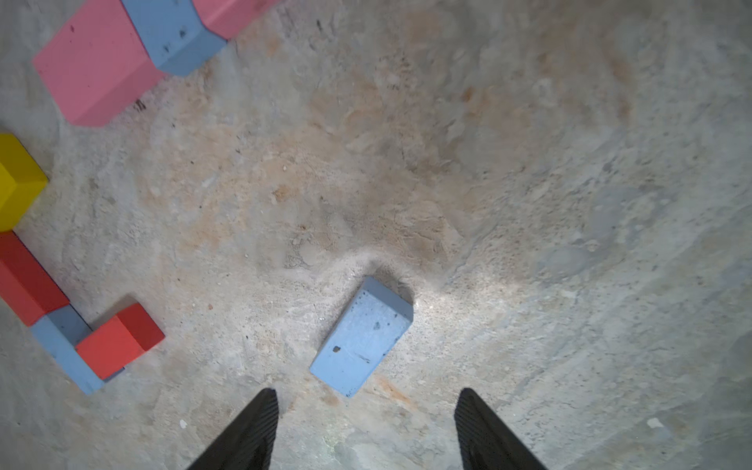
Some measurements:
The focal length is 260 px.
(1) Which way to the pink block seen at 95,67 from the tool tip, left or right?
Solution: From what I can see, left.
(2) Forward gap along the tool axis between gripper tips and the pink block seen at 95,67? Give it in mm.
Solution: About 76 millimetres, forward only.
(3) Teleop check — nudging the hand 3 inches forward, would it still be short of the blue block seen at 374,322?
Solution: No.
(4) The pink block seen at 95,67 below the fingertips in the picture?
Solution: No.
